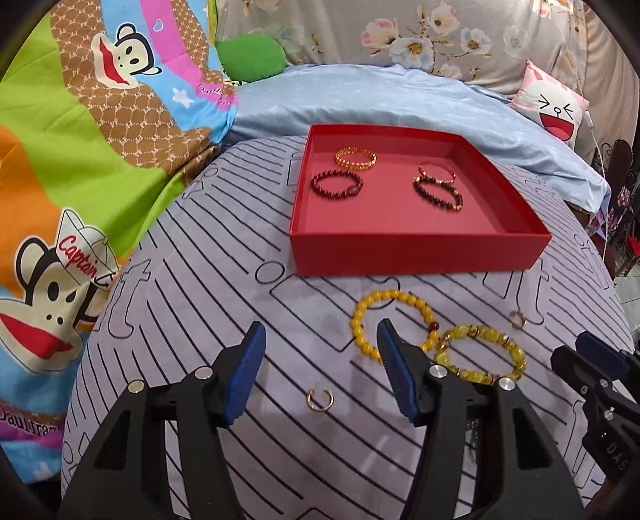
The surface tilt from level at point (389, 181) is 0 degrees.
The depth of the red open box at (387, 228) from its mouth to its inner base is 49 mm.
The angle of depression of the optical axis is 50 degrees.
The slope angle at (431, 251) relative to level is 89 degrees.
